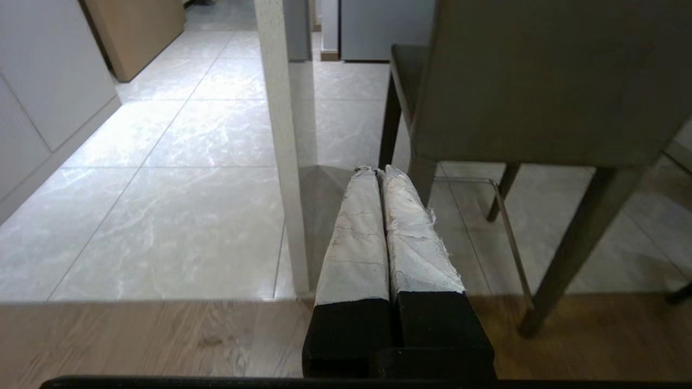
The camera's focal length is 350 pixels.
Prompt: Estimate, in the real 3D scene, the distance from the spot at x=273, y=218 to the spot at x=194, y=207. (Unit: meters)
Response: about 0.28 m

Prompt: I'm trying to figure out if the spot at x=199, y=48 or the spot at x=258, y=101 is closer to the camera. Which?
Response: the spot at x=258, y=101

Prompt: When you look at this photo, can you tell me which of the two, the spot at x=530, y=213 or the spot at x=649, y=324, is positioned farther away from the camera that took it?
Response: the spot at x=530, y=213

